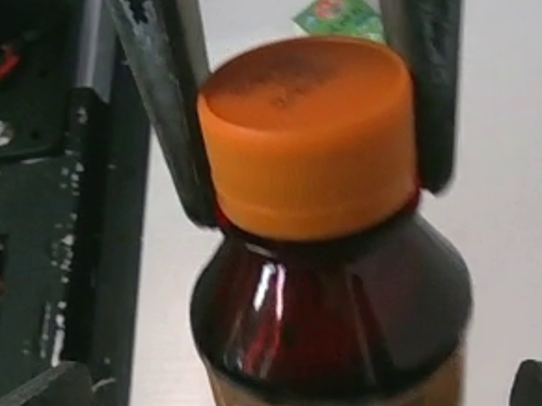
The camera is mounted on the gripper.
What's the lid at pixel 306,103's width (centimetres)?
Roughly 2.6 centimetres.
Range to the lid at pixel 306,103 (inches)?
Roughly 3.9 inches.
